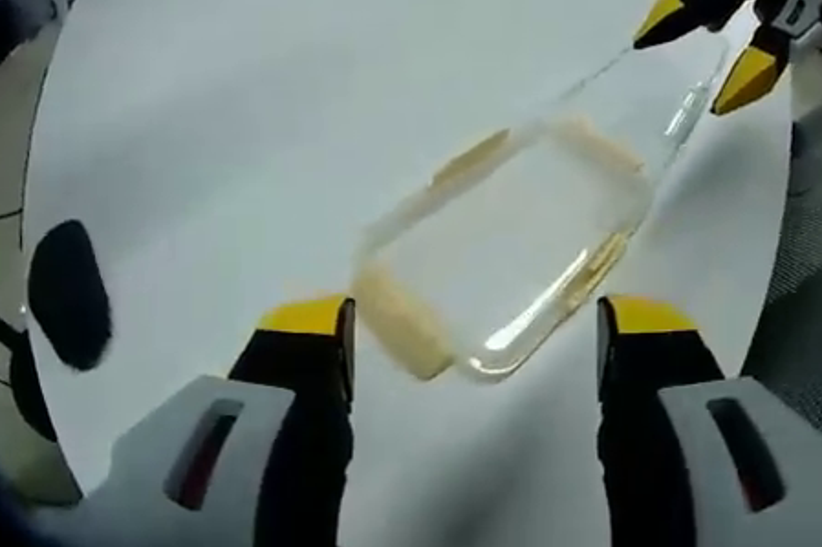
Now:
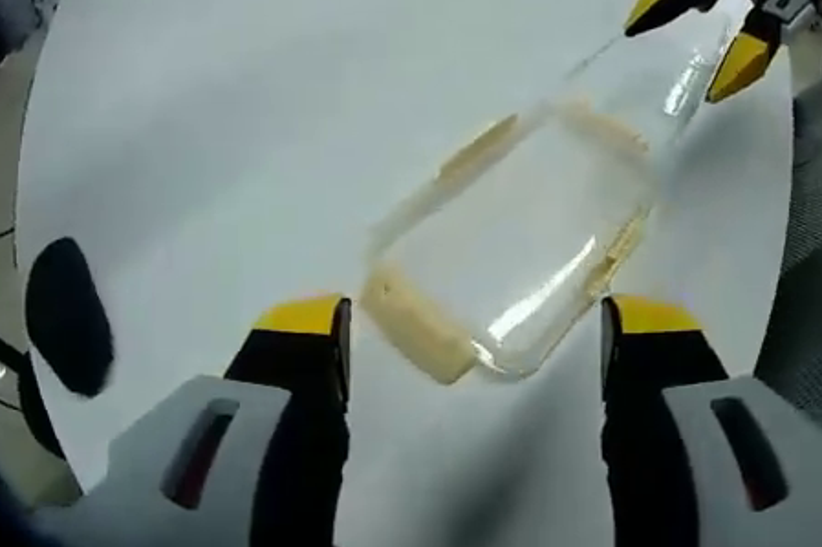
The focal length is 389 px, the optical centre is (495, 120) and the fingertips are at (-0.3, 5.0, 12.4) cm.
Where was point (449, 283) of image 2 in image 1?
[437, 285]
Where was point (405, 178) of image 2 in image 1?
[400, 183]
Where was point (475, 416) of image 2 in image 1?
[455, 413]
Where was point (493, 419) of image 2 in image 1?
[473, 417]
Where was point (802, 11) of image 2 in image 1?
[811, 29]
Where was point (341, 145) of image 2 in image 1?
[341, 150]
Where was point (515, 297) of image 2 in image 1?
[502, 302]
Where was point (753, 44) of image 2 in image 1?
[761, 58]
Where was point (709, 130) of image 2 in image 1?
[706, 151]
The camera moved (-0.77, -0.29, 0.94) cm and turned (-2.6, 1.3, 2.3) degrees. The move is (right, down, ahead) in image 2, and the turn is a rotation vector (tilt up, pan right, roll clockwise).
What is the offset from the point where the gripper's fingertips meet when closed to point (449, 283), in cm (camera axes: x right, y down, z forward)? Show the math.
Match in image 1: (437, 285)
Lens distortion: too large to triangulate
Depth ≈ 18.0 cm
Right of the camera ≈ -2.3 cm
Down from the camera ≈ 8.1 cm
Offset = (right, down, depth) − fingertips = (-2.3, 8.1, 18.0) − (-0.3, 5.0, 12.4) = (-2.0, 3.1, 5.6) cm
Between the fingers? no
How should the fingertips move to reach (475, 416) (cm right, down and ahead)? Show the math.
Match in image 1: (455, 413)
Lens distortion: large, but it mostly cancels out here
Corrected for the turn = (455, 413) rotated by (2.6, -1.3, -2.3) degrees = (459, 388)
Parallax in y = 388 − 416 = -28 px
Pixels from centre = 388 − 120 = 268 px
Depth = (focal length × move down − pixels from centre × move ahead) ÷ parallax = (389 × (-0.29) − 268 × 0.94) ÷ (-28) = (-112.81 − 251.92) ÷ (-28) = -364.73 ÷ (-28) = 13.0 cm
Right of the camera ≈ -0.9 cm
Down from the camera ≈ 12.6 cm
Offset = (right, down, depth) − fingertips = (-0.9, 12.6, 13.0) − (-0.3, 5.0, 12.4) = (-0.6, 7.6, 0.6) cm
Between the fingers? no
